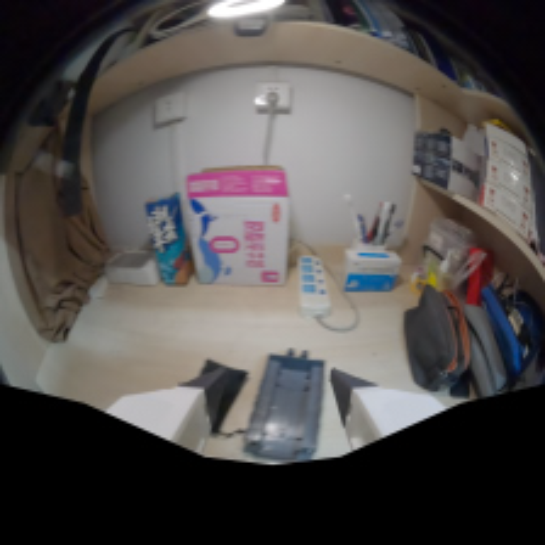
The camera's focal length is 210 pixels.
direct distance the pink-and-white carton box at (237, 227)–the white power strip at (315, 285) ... 22 centimetres
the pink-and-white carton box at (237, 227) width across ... 22 centimetres
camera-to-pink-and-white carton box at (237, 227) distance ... 45 centimetres
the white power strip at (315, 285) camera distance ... 49 centimetres
